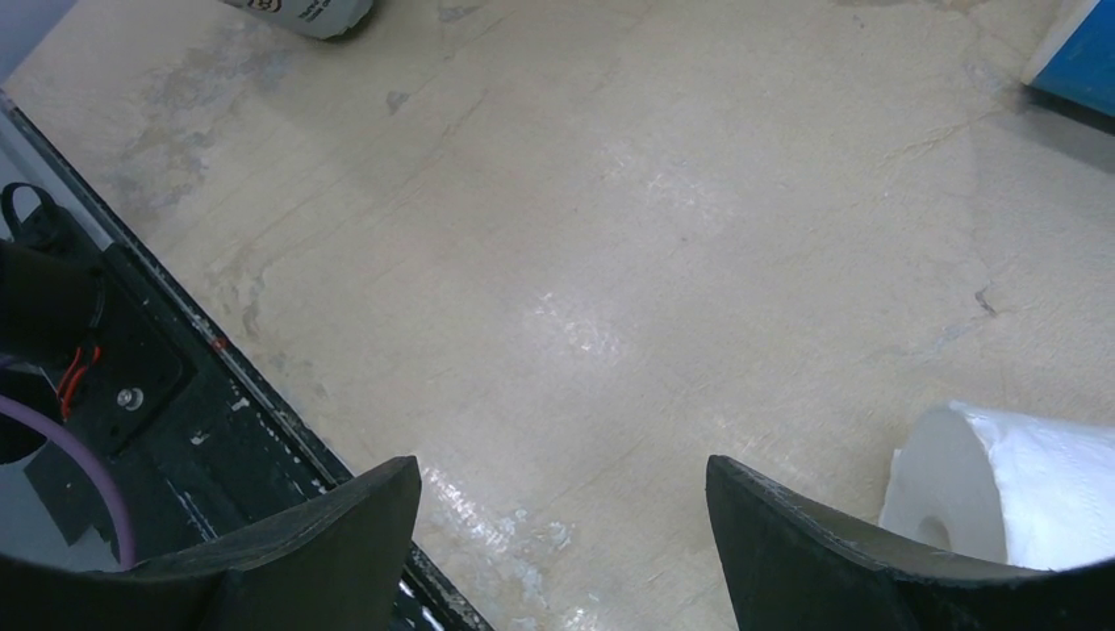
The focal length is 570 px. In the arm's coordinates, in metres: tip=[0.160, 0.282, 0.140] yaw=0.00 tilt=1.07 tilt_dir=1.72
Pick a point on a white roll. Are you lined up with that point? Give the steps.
White roll: at (1001, 489)
Going straight down, the gripper lands at: (632, 483)
Gap right in the image ≈ 0.109 m
Gap up in the image ≈ -0.008 m
Image right, in the arm's axes = (cos(yaw), sin(yaw)) = (cos(0.00), sin(0.00)) = (1.000, 0.000)
Image up, in the arm's axes = (-sin(yaw), cos(yaw)) = (0.000, 1.000)
Move = gap right × image right + gap up × image up = 0.109 × (1.000, 0.000) + (-0.008) × (0.000, 1.000) = (0.109, -0.008) m
Goal = tip + move = (0.160, 0.282) + (0.109, -0.008) = (0.269, 0.274) m
Length of the move = √(0.109² + (-0.008)²) = 0.109 m
Lined up (within 0.02 m)? 0.109 ≥ 0.02, so no
